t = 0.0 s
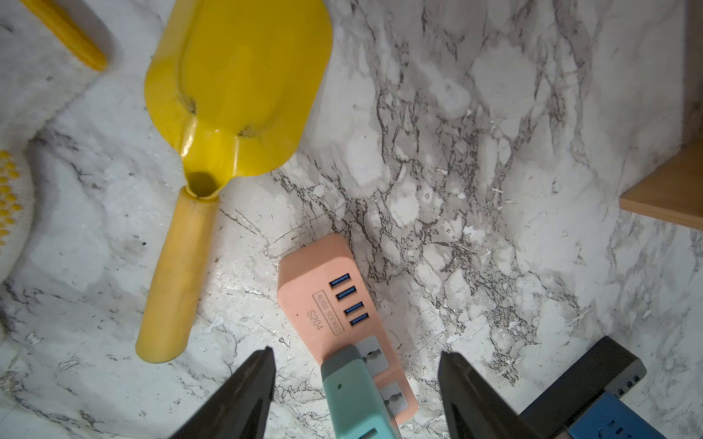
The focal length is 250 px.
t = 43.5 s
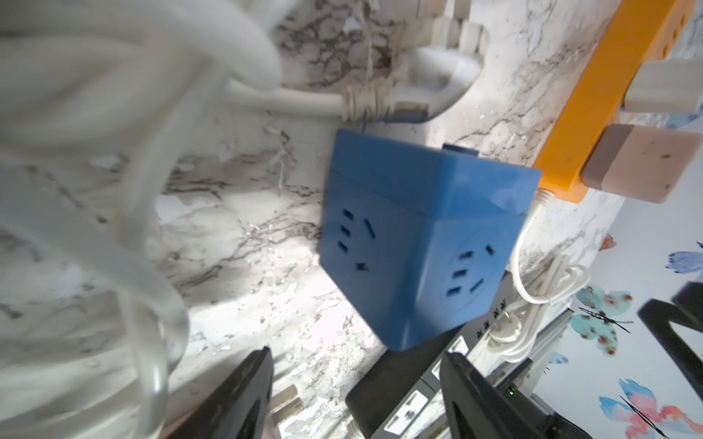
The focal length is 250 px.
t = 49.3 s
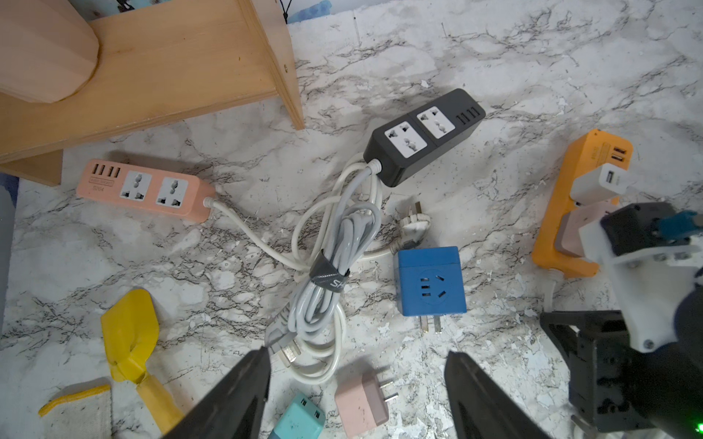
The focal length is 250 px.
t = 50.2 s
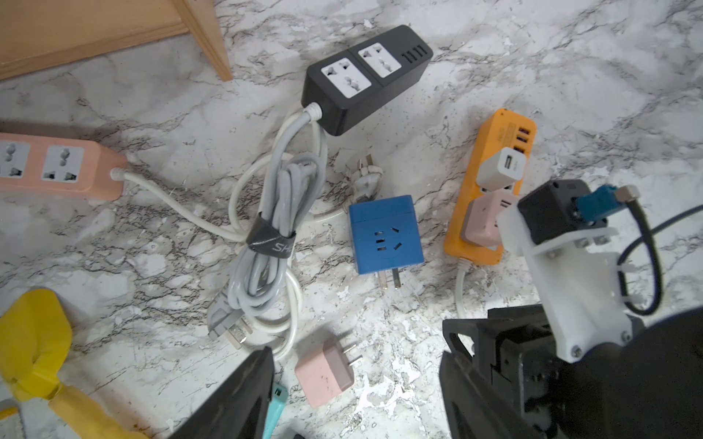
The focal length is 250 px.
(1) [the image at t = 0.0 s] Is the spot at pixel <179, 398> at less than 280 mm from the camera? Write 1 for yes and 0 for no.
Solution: 1
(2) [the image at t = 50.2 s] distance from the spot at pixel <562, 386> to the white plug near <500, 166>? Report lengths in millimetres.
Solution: 168 mm
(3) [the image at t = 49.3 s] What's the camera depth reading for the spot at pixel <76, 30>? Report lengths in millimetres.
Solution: 261 mm
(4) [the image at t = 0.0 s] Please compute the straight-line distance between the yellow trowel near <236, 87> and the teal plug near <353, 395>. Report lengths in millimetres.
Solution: 154 mm
